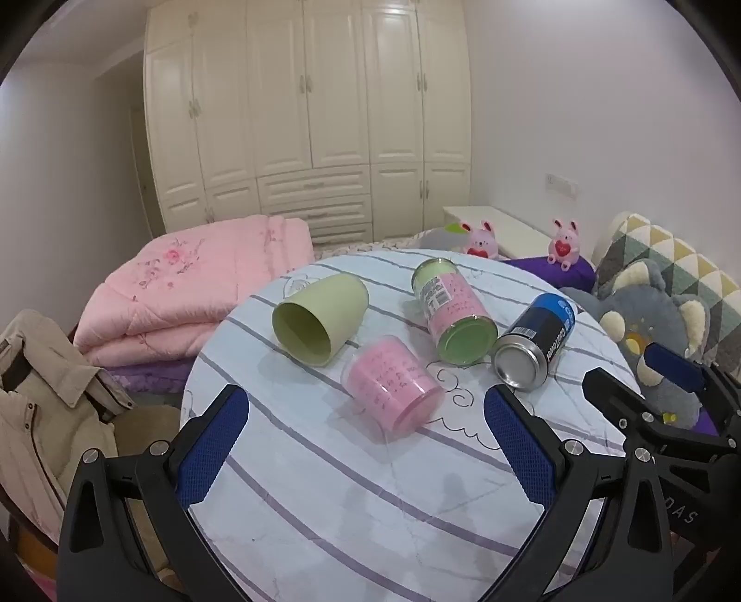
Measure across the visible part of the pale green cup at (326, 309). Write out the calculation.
True size: about 11.7 cm
Endpoints: (286, 350), (358, 279)
Size in pixels = sqrt((358 - 286)^2 + (350 - 279)^2) = 101 px
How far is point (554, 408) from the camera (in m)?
0.220
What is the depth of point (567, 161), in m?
0.987
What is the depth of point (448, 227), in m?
1.411
